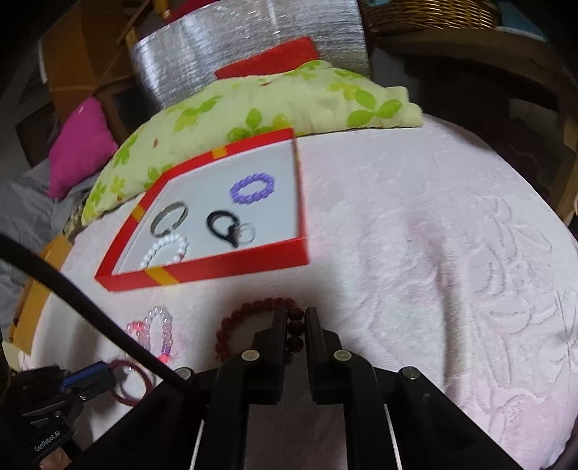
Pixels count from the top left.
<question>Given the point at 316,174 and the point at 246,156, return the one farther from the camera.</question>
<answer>The point at 246,156</answer>
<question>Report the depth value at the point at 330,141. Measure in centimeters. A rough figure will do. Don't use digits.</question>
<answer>Thirty-four centimetres</answer>
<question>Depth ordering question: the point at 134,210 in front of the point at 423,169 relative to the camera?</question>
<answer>Nope</answer>
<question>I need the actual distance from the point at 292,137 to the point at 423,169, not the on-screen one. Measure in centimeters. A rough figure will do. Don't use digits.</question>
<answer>Twenty-two centimetres</answer>
